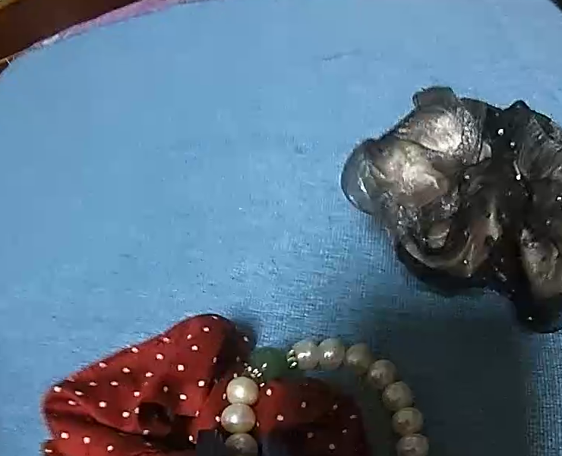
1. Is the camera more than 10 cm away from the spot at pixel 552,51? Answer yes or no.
Yes
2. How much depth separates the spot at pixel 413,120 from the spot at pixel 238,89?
14.3 cm, approximately.
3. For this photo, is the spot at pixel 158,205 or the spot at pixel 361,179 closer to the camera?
The spot at pixel 361,179 is in front.
